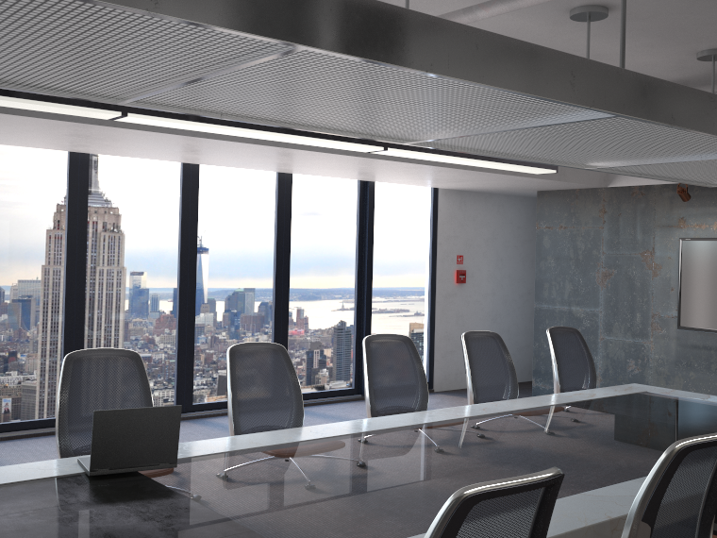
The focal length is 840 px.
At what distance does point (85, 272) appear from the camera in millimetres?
7727

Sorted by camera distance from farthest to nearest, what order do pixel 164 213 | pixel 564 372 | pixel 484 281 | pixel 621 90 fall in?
pixel 484 281 > pixel 164 213 > pixel 564 372 > pixel 621 90

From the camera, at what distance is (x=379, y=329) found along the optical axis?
32.8ft

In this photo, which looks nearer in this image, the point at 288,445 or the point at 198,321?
the point at 288,445

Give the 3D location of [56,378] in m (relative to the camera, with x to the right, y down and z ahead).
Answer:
(-2.76, 1.00, 7.60)

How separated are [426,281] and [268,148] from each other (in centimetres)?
412

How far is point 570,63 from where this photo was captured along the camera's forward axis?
3.24m

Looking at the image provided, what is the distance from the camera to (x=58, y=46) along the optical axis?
2.59 metres

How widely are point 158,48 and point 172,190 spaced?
19.1 feet

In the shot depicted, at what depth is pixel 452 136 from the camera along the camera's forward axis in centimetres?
421

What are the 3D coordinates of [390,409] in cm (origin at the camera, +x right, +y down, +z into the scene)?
(20, 90, 542)

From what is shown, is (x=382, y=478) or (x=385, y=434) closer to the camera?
(x=382, y=478)

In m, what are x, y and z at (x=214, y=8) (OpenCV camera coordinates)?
(-0.39, -0.71, 2.24)

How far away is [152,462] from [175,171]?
5172 millimetres

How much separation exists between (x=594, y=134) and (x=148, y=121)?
256 centimetres

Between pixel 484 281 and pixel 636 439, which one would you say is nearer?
pixel 636 439

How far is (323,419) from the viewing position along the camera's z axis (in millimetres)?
8583

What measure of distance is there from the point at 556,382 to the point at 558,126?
2.95m

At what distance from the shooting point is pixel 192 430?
785 centimetres

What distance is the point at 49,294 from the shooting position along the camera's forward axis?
7.53 metres

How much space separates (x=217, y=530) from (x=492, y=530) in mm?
1056

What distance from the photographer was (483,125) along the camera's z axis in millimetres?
3938

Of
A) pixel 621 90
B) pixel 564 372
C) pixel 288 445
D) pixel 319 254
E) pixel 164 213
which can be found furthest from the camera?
pixel 319 254
